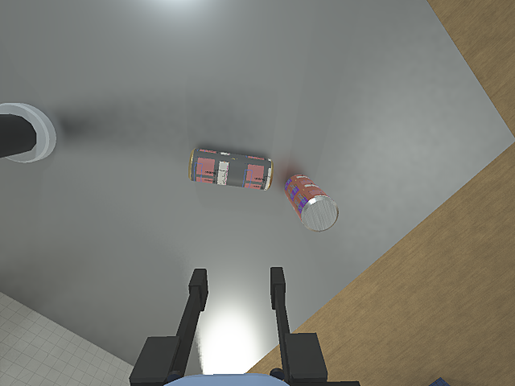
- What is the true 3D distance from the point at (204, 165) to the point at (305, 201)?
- 16.3 cm.
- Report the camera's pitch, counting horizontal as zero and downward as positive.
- 72 deg.
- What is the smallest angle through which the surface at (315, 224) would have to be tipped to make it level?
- 2 deg.
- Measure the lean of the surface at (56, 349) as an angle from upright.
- 0 deg.
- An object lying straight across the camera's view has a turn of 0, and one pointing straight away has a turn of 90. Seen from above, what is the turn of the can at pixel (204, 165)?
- 9 deg.
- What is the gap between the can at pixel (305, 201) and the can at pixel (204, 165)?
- 3.3 cm.
